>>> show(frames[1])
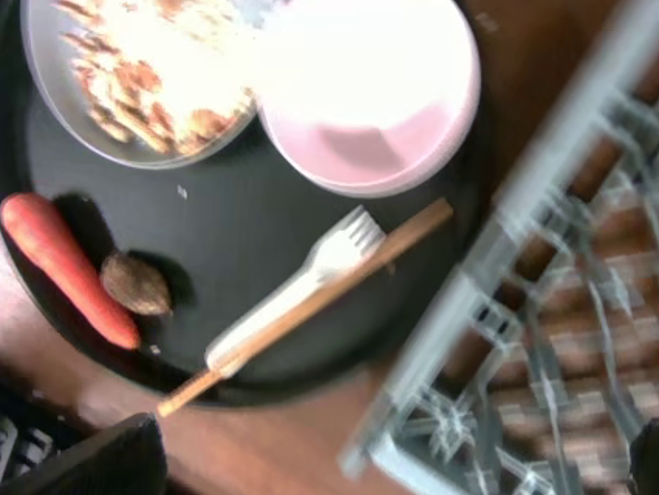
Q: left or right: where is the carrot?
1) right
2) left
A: 2) left
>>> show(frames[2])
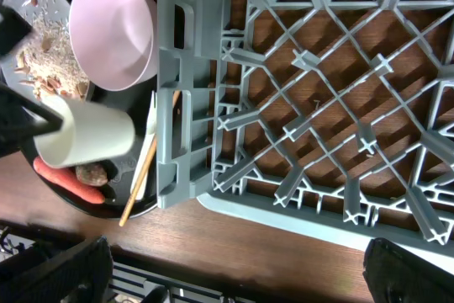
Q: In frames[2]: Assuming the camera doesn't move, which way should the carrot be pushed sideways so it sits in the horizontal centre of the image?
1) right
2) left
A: 1) right
